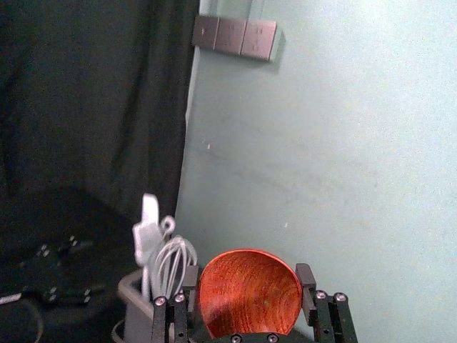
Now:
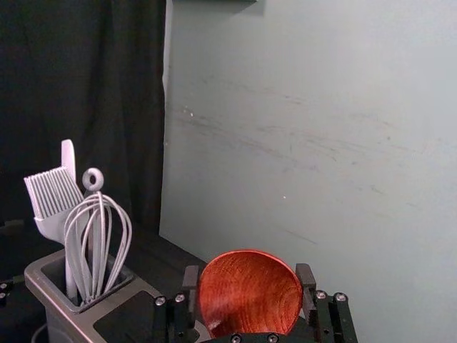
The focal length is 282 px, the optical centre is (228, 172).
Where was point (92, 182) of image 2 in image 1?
[167, 227]
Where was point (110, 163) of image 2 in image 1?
[134, 182]
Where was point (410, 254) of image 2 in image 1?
[389, 280]
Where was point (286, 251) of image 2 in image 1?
hidden
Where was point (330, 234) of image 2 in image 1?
[323, 258]
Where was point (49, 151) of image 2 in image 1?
[85, 173]
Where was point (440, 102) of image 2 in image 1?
[416, 159]
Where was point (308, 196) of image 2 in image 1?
[306, 225]
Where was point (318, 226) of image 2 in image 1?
[313, 251]
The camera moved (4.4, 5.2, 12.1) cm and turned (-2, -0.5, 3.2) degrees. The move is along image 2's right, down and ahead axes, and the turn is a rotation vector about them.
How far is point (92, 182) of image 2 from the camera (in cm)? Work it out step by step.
Same point in image 1: (167, 227)
Lens distortion: small
Corrected for the turn = (167, 227) rotated by (2, 0.5, -3.2) degrees = (173, 220)
Shift in x = 173 - 92 = 81 px
Pixels from centre = 173 - 228 = -55 px
Depth = (focal length · move right - pixels from centre · move ahead) / shift = (282 · 4.4 - (-55) · 12.1) / 81 = (1240.8 - (-665.5)) / 81 = 1906.3 / 81 = 23.5 cm
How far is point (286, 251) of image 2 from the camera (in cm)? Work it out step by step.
Same point in image 1: hidden, so can't triangulate
Depth by eye ≈ 75.9 cm
